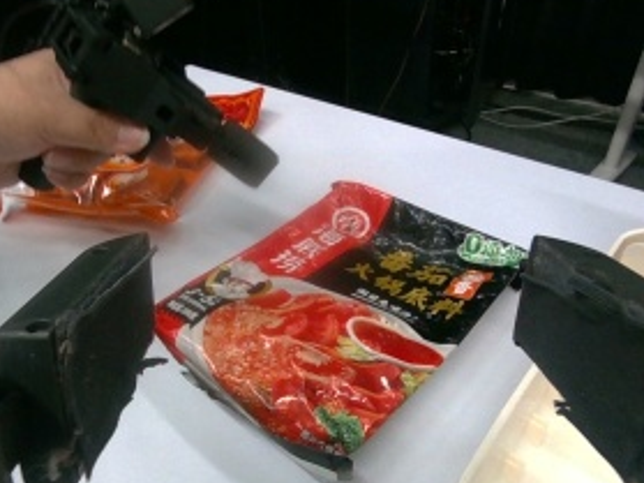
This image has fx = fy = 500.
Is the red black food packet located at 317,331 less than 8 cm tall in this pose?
Yes
